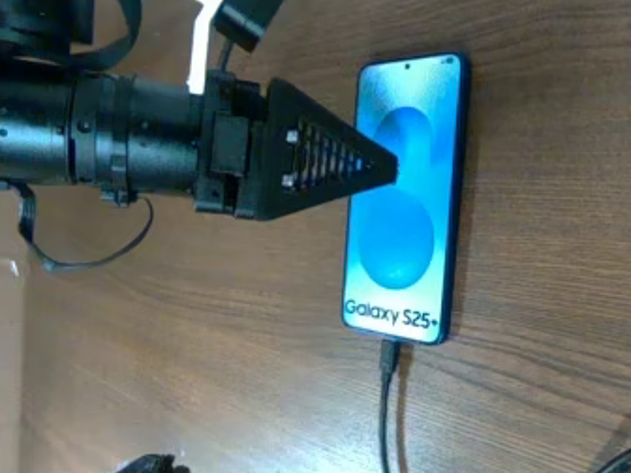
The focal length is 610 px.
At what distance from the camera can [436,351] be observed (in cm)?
33.1

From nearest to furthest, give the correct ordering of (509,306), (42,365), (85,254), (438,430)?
(509,306)
(438,430)
(85,254)
(42,365)

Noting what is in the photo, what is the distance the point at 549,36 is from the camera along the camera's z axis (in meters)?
0.290

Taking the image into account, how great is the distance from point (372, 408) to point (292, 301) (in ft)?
0.339

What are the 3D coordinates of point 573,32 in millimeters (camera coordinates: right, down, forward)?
(123, -97, 280)

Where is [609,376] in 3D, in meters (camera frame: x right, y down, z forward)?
(0.131, 0.062, 0.254)

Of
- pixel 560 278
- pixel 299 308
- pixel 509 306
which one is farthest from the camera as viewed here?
pixel 299 308

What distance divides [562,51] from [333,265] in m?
0.193

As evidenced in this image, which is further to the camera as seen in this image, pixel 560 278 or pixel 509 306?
pixel 509 306

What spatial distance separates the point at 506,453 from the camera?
11.50 inches

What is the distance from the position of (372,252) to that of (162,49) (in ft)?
1.192

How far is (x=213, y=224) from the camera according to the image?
524mm

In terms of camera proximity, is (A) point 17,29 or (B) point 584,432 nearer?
(B) point 584,432

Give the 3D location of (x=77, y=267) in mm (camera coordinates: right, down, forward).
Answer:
(-272, 37, 748)

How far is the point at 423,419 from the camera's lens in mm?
335

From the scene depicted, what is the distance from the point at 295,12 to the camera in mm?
454

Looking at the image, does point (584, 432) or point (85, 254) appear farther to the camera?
point (85, 254)

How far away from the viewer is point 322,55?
428mm

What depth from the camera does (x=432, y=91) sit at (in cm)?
33.3

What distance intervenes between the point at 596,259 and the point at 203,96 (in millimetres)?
193

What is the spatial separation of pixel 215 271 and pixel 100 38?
0.359 meters

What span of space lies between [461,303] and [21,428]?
0.786m

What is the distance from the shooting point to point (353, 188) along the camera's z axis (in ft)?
1.034
